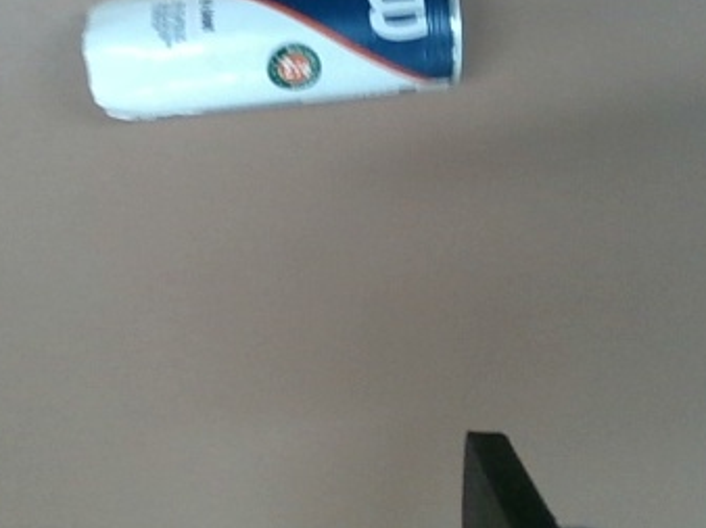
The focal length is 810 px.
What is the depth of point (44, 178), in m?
0.541
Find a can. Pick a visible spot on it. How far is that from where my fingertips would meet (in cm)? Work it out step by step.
Where the fingertips would meet: pixel (225, 475), depth ≈ 16.4 cm
Can: pixel (356, 34), depth ≈ 44.0 cm
Forward = object depth - fingertip depth = 44.0 - 16.4 = 27.6 cm
Right of the fingertips ≈ 5.4 cm
Down from the fingertips ≈ -13.6 cm
Straight-line distance = √(forward² + right² + down²) = √(27.6² + 5.4² + (-13.6)²) = 31.2 cm
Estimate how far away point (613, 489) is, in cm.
58.4
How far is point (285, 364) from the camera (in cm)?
56.7
